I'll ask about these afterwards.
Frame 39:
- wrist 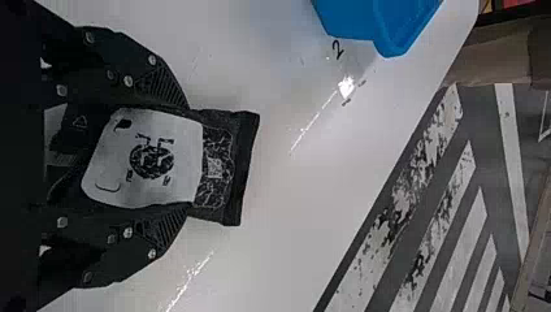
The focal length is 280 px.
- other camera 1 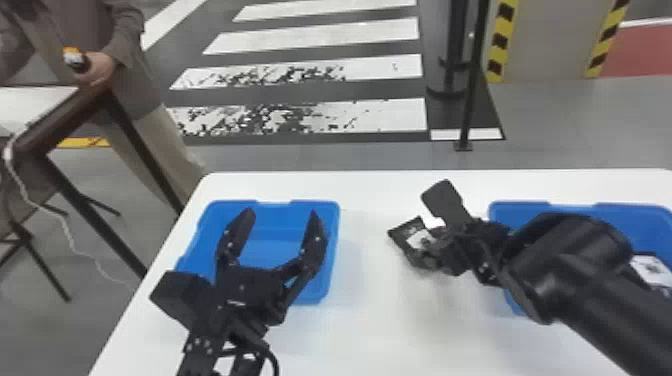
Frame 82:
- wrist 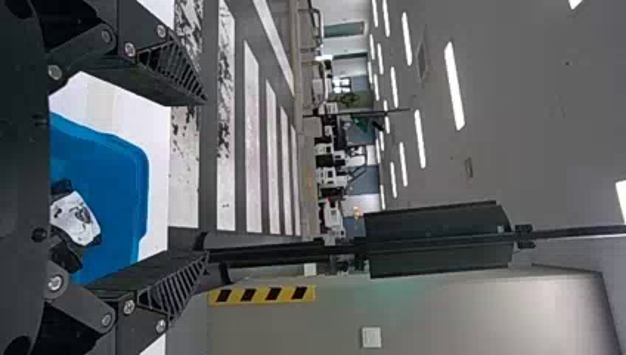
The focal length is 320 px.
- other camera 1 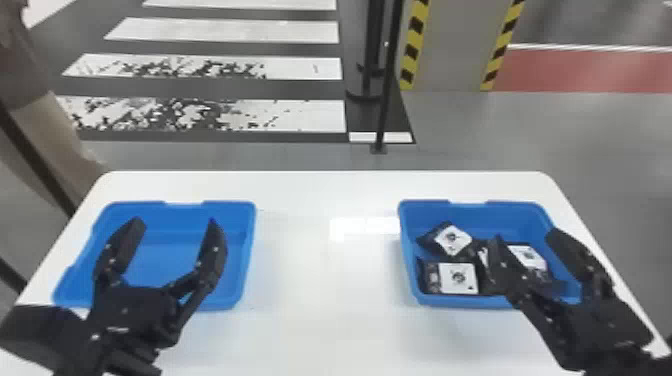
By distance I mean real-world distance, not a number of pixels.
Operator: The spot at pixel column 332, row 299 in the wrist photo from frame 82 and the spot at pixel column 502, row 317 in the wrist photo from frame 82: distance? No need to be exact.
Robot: 114 cm
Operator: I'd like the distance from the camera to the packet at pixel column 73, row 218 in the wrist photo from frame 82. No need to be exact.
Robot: 33 cm
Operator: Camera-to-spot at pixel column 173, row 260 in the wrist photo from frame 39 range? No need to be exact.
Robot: 19 cm
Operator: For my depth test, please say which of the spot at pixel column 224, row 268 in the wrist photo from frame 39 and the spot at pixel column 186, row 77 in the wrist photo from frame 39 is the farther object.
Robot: the spot at pixel column 224, row 268 in the wrist photo from frame 39
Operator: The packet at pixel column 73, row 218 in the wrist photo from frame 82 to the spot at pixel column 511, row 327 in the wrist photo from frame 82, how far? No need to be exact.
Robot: 253 cm
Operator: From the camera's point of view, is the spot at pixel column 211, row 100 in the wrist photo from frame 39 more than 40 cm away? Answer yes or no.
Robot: no
